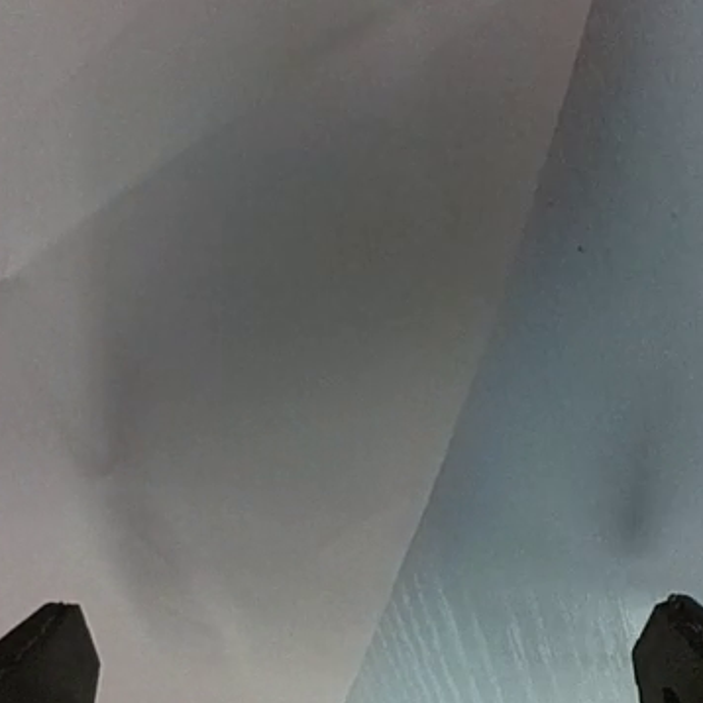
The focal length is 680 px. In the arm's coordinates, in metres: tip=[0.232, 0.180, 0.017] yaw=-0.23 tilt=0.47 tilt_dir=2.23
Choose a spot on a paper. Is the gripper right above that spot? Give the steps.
Paper: pixel (150, 138)
Where the gripper would land: (424, 573)
Gap right in the image ≈ -0.052 m
Gap up in the image ≈ 0.077 m
Image right, in the arm's axes = (cos(yaw), sin(yaw)) = (cos(-0.23), sin(-0.23)) = (0.974, -0.228)
Image up, in the arm's axes = (-sin(yaw), cos(yaw)) = (0.228, 0.974)
Move = gap right × image right + gap up × image up = -0.052 × (0.974, -0.228) + 0.077 × (0.228, 0.974) = (-0.033, 0.087) m
New position = tip + move = (0.232, 0.180) + (-0.033, 0.087) = (0.199, 0.267) m
Length of the move = √((-0.033)² + 0.087²) = 0.093 m
Lined up (within 0.02 m)? 0.093 ≥ 0.02, so no
